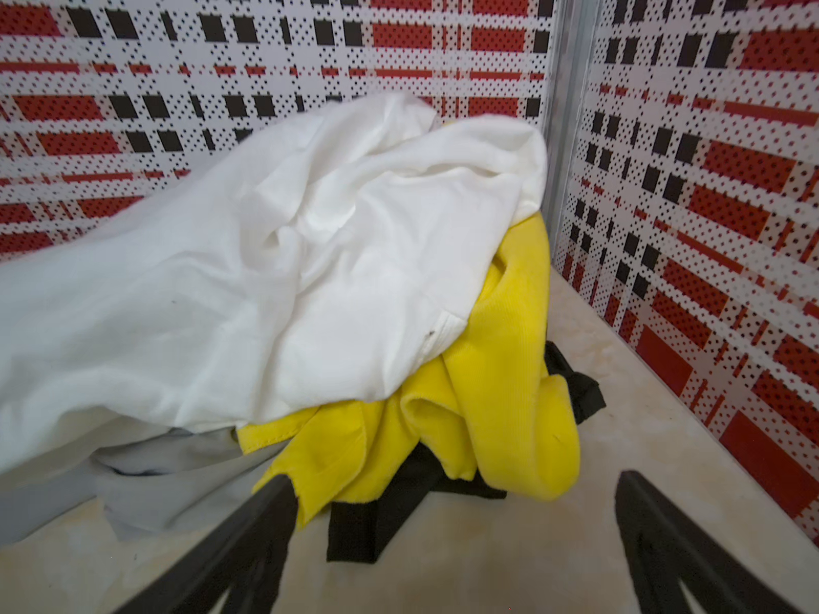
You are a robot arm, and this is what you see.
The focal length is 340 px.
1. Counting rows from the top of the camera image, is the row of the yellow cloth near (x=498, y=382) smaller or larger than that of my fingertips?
smaller
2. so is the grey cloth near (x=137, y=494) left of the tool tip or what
yes
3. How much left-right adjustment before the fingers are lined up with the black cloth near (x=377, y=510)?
left 46mm
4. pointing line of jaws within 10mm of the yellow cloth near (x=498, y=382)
no
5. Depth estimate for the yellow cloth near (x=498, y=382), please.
approx. 162mm
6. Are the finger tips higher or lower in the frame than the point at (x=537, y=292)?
lower
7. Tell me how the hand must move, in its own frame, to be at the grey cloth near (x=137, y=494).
left 176mm, down 87mm, forward 64mm
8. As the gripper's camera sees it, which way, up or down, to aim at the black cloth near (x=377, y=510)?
down
